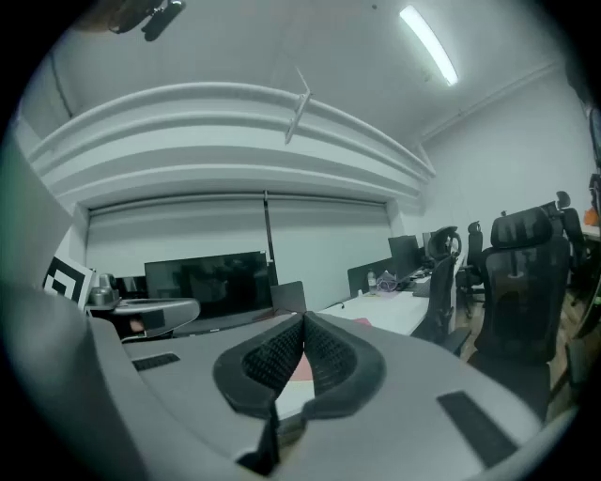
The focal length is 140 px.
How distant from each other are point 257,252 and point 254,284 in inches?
6.65

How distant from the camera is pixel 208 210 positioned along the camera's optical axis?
3.487 feet

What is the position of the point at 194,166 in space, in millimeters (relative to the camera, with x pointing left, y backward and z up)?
(876, -920, 616)

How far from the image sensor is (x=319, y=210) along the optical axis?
153.5cm

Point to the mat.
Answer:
[299,367]

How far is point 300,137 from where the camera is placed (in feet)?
4.001

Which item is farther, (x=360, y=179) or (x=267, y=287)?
(x=360, y=179)

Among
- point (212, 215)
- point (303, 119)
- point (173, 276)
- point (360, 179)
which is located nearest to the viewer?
point (173, 276)

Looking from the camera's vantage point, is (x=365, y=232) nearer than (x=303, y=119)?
No

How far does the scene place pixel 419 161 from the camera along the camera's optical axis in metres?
1.381

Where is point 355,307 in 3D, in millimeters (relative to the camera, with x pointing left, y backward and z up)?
(-376, -945, -467)

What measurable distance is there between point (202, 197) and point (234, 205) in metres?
0.282

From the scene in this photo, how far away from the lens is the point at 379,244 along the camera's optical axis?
1862 millimetres

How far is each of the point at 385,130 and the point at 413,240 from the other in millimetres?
2091

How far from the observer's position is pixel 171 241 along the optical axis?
35.38 inches

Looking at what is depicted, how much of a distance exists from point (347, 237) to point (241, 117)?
1500mm

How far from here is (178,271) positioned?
557 millimetres

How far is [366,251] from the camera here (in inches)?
67.47
